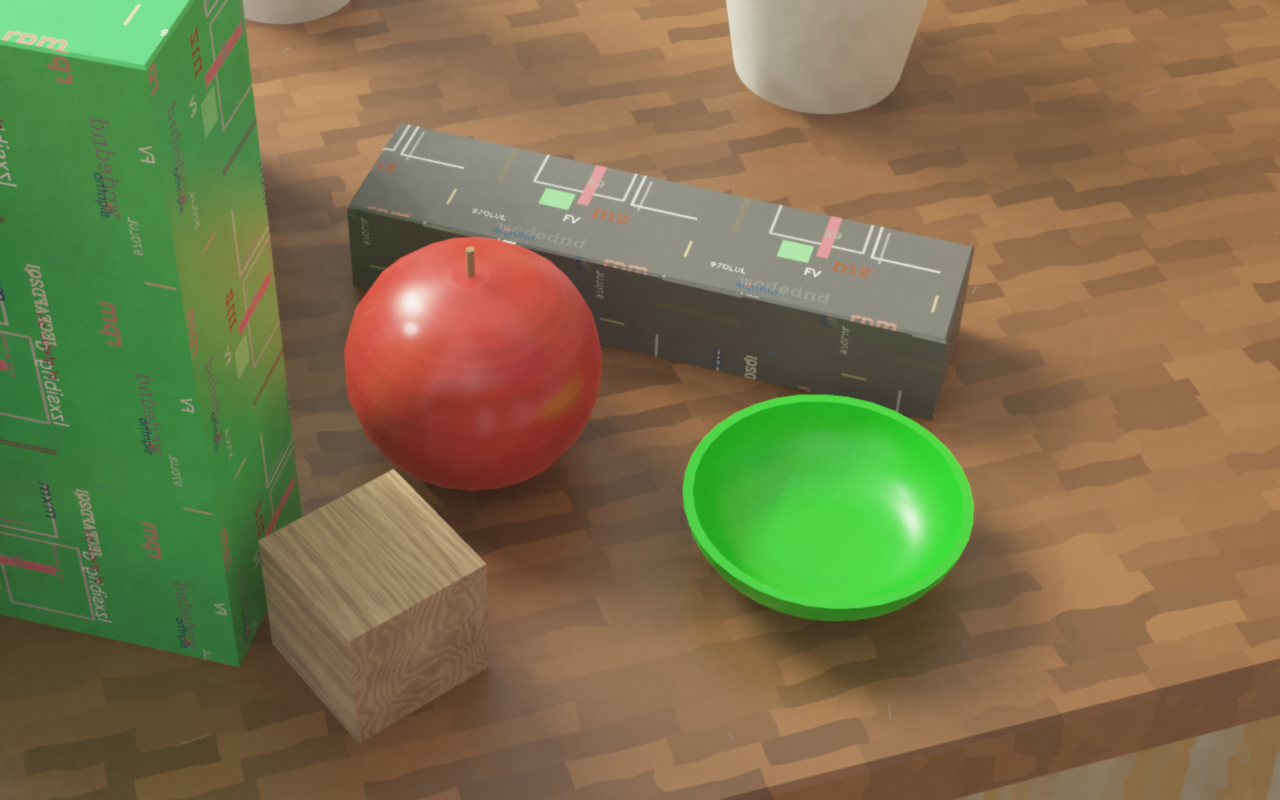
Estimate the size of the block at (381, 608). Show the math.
True size ≈ 6.4 cm
Edge pixels: (322, 507), (434, 697)
Size in the image = √((434 − 322)² + (697 − 507)²) = 221 px
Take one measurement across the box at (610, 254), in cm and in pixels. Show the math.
True size ≈ 20.9 cm
Edge pixels: (354, 195), (957, 334)
Size in the image = √((957 − 354)² + (334 − 195)²) = 619 px
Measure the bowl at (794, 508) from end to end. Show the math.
True size ≈ 8.8 cm
Edge pixels: (685, 508), (972, 508)
Size in the image = 972 − 685 = 287 px
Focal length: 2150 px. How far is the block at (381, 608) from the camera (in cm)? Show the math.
Depth = focal length × true size / size in the image = 2150 × 6.4 / 221 = 62.3 cm
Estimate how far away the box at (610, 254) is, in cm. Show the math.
Depth = focal length × true size / size in the image = 2150 × 20.9 / 619 = 72.6 cm
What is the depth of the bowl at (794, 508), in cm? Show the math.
Depth = focal length × true size / size in the image = 2150 × 8.8 / 287 = 65.9 cm
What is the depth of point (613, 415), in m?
0.71
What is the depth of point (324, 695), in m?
0.62
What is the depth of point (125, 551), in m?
0.61
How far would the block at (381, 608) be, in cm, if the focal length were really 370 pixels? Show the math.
Depth = focal length × true size / size in the image = 370 × 6.4 / 221 = 10.7 cm
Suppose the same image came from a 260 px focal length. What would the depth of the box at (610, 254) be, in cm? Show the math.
Depth = focal length × true size / size in the image = 260 × 20.9 / 619 = 8.8 cm
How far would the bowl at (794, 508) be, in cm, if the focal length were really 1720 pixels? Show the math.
Depth = focal length × true size / size in the image = 1720 × 8.8 / 287 = 52.7 cm
